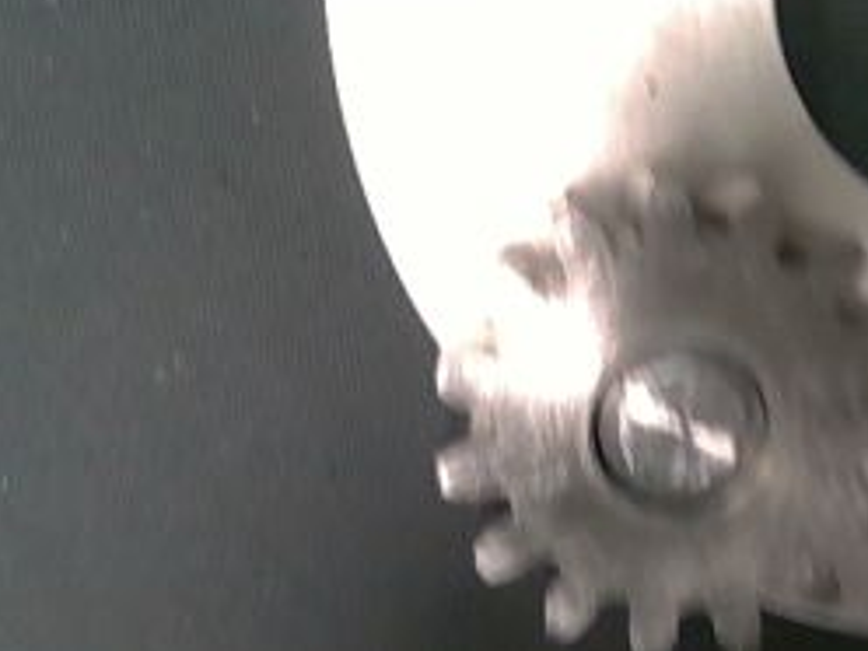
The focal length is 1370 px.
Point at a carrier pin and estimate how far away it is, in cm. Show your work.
Location: (677, 421)
Edge pixels: (593, 434), (764, 434)
Size in pixels = 764 - 593 = 171 px
Real size ≈ 1.4 cm
Distance from the camera = focal length · real size / size in pixels = 1370 · 1.4 / 171 = 11.2 cm
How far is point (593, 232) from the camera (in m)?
0.11
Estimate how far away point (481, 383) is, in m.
0.12
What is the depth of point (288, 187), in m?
0.14
